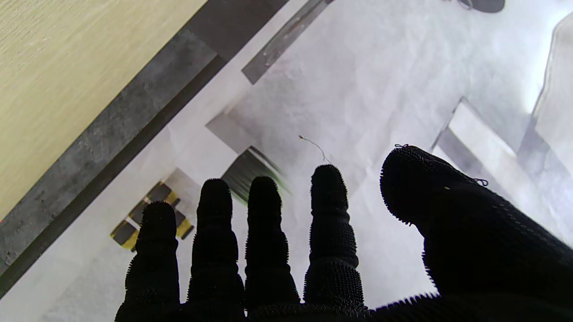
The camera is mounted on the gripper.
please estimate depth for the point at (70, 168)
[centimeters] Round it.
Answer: Looks like 37 centimeters.
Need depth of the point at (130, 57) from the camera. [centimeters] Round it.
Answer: 35 centimeters from the camera.
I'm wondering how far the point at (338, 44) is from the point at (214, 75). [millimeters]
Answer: They're about 252 millimeters apart.
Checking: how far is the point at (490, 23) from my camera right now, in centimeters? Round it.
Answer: 60 centimeters.
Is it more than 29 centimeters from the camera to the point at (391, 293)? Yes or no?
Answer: Yes
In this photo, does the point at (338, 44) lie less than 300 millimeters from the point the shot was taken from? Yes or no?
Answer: No
